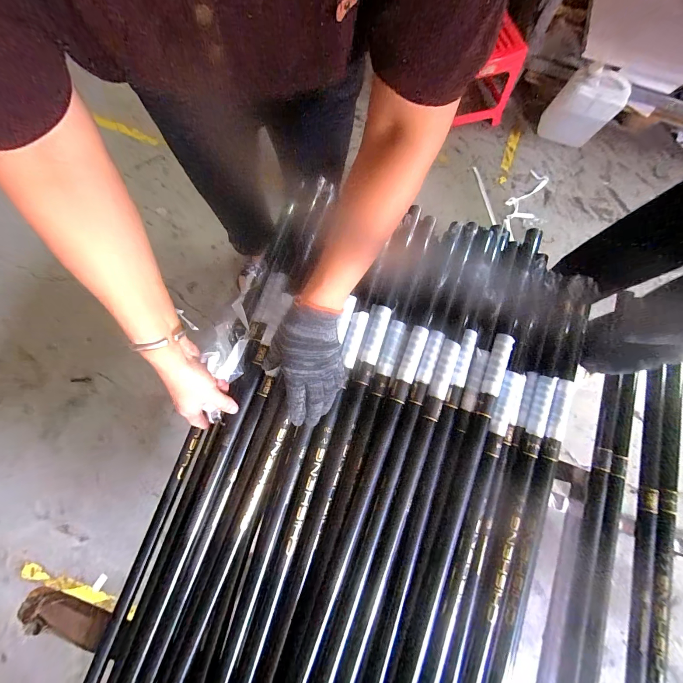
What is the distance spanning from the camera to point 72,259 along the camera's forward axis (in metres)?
0.299

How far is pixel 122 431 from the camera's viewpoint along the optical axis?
40.48 inches

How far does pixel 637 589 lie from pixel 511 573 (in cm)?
20.4

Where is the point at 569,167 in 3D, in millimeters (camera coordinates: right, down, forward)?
(963, -735, 1353)

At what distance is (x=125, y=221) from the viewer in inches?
12.35

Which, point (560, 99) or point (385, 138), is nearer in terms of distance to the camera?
point (385, 138)

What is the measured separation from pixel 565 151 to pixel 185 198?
154.0 cm

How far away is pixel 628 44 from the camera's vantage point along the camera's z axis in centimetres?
111.4

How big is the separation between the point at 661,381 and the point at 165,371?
758 mm

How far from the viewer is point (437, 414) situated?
452mm

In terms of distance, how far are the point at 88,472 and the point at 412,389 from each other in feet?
3.538

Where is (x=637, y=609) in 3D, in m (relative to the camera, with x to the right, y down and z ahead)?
(0.432, 0.391, 0.468)

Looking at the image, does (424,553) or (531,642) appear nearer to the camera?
(424,553)

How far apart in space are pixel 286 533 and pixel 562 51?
70.84 inches

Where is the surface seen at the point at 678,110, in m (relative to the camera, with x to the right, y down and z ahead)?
(1.350, -0.924, 1.287)

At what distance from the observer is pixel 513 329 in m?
0.492

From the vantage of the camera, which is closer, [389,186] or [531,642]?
[389,186]

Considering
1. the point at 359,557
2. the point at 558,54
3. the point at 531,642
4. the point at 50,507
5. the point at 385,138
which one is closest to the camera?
the point at 385,138

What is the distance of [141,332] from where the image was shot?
0.348 m

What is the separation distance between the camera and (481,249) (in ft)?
1.694

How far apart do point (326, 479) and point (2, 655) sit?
1200 millimetres

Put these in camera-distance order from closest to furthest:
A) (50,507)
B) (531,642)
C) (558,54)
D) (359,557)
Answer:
(359,557)
(531,642)
(50,507)
(558,54)

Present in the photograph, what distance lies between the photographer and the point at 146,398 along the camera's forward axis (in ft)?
3.440
